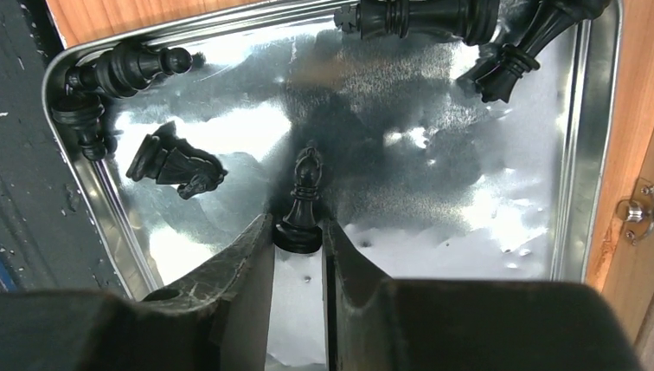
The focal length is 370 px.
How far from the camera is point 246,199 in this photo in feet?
0.49

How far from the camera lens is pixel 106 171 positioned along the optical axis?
0.472 feet

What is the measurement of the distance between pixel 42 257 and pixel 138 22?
4.67 inches

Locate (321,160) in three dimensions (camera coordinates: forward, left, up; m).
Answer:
(0.140, 0.002, 0.009)

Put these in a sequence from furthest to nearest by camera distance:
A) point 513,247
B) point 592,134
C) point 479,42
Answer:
point 513,247 > point 592,134 > point 479,42

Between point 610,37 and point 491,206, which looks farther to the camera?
point 491,206

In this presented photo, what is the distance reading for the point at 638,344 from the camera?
15.2cm

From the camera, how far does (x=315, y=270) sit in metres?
0.16

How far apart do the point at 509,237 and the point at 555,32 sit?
8.0 cm

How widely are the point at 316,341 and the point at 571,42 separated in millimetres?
160

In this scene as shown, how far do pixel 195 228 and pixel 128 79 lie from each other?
66 millimetres

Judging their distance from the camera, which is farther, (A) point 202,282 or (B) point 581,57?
(B) point 581,57

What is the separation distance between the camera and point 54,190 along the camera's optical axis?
149mm

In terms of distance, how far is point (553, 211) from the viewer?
0.487 feet

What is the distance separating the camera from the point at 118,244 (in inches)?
6.24

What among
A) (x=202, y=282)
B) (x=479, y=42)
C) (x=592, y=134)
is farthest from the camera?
(x=592, y=134)

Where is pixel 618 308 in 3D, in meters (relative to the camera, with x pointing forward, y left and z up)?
(0.161, -0.123, -0.052)

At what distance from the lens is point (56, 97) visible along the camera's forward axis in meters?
0.12

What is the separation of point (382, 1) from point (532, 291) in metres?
0.10

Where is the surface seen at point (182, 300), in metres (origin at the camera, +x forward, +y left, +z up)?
(0.068, 0.027, -0.021)

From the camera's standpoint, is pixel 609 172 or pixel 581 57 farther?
pixel 609 172

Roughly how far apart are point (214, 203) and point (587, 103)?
141 mm

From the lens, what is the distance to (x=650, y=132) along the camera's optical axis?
0.14 meters
